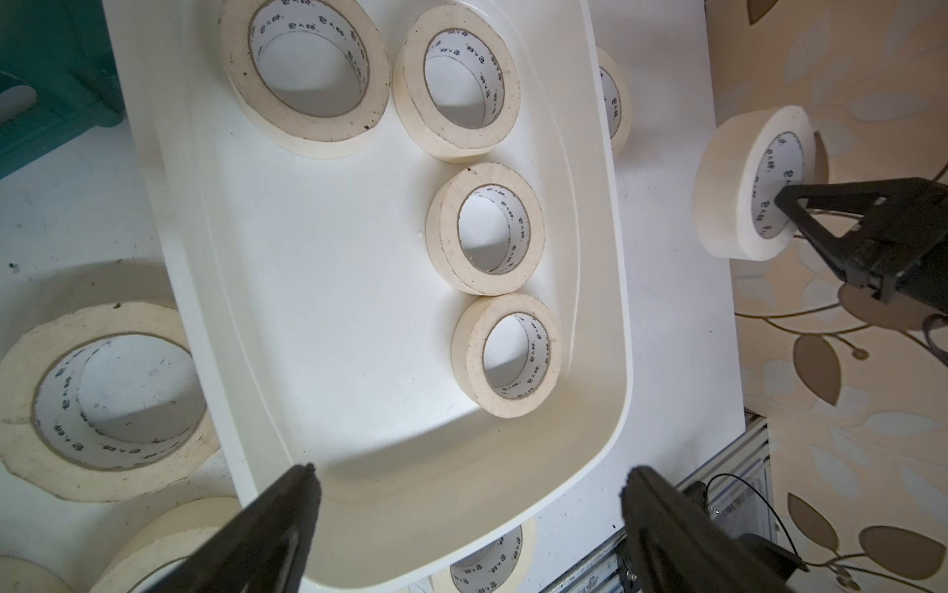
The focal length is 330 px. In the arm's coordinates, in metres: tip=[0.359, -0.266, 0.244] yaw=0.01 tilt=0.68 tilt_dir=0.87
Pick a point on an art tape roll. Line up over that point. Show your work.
Art tape roll: pixel (762, 149)
Where the gripper would land: (355, 363)
Offset right in the picture ≈ 0.267 m
Offset up in the picture ≈ 0.157 m
Picture right, in the arm's axes = (cos(yaw), sin(yaw)) = (cos(0.01), sin(0.01)) = (1.000, 0.010)
Picture up, in the arm's axes = (-sin(yaw), cos(yaw)) = (-0.010, 1.000)
Move = offset right × picture right + offset up × picture up = 0.267 × (1.000, 0.010) + 0.157 × (-0.010, 1.000) = (0.265, 0.160) m
Goal = tip + move = (0.359, -0.266) + (0.265, 0.160) = (0.624, -0.106) m
Distance to move = √(0.265² + 0.160²) = 0.310 m
Lined up to begin with (within 0.02 m)? 0.310 ≥ 0.02, so no
